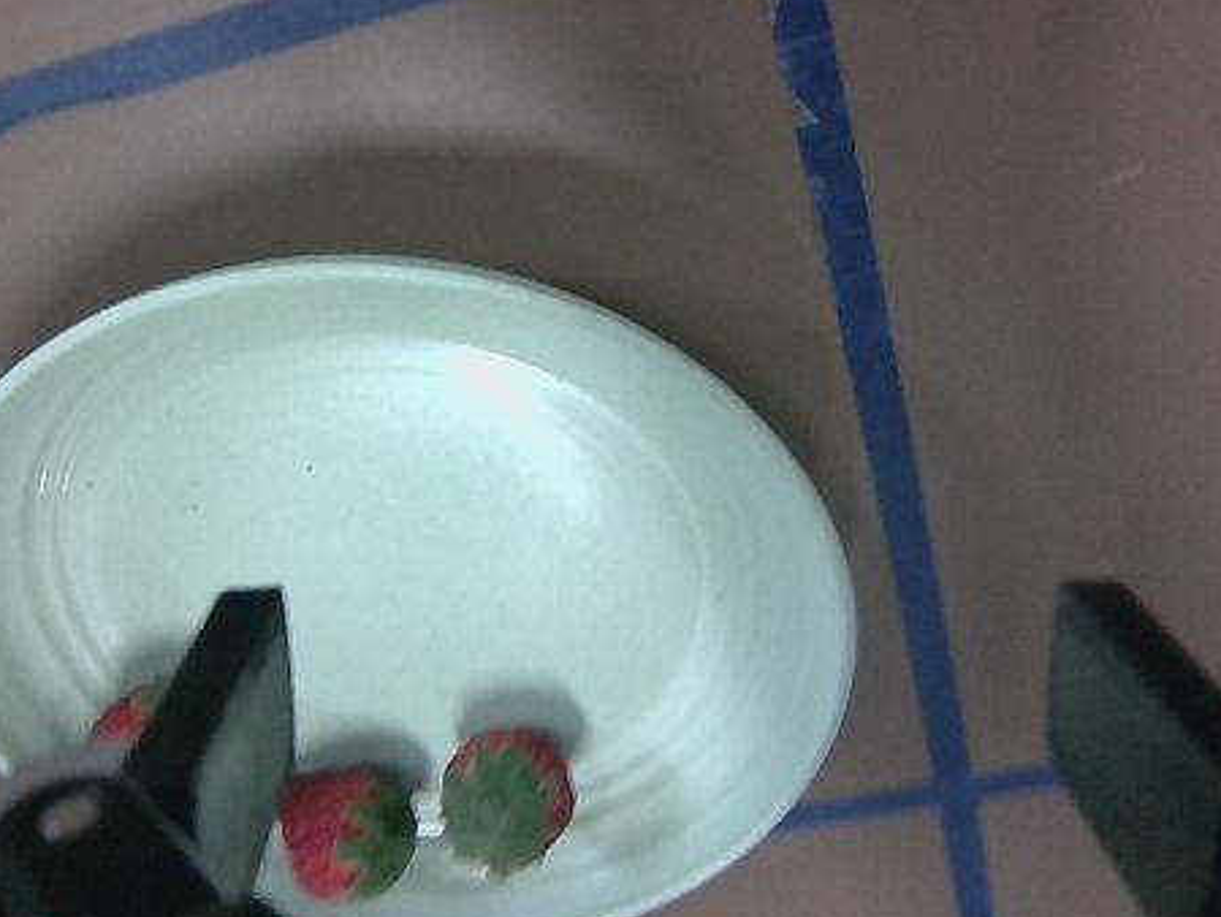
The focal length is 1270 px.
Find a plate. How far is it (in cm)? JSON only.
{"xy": [503, 462], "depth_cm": 25.9}
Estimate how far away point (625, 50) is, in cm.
22.0
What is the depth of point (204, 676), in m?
0.125
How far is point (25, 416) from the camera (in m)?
0.237
